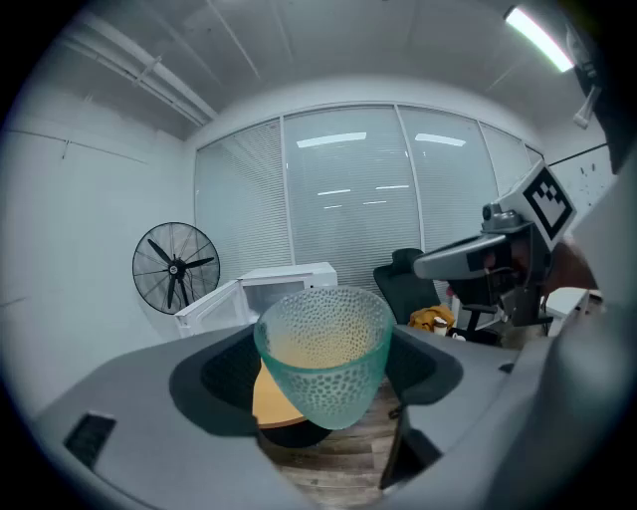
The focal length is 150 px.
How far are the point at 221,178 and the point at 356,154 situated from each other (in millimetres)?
1272

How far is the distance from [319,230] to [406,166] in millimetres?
918

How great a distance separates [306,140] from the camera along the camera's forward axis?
3.662 feet

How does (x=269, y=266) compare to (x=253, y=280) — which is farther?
(x=269, y=266)

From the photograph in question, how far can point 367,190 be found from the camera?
1116mm

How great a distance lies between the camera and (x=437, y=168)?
1.02 meters

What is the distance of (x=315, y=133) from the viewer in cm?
110.1

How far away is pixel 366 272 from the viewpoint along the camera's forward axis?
46.59 inches

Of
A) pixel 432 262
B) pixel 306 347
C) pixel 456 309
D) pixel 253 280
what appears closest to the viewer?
pixel 306 347

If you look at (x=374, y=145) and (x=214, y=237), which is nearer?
(x=374, y=145)

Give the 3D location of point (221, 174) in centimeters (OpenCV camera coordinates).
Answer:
(-96.5, -78.0, 121.5)

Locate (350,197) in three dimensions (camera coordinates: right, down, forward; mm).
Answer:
(243, -450, 1136)

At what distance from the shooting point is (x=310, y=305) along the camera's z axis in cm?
10.9

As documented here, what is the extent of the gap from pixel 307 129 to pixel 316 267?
1.23 metres

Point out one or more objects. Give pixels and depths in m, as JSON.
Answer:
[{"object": "cup", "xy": [324, 351], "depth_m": 0.110}]

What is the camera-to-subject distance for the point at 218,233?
1279 millimetres

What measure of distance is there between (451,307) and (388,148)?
5.042 ft

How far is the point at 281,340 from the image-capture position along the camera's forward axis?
9.8cm
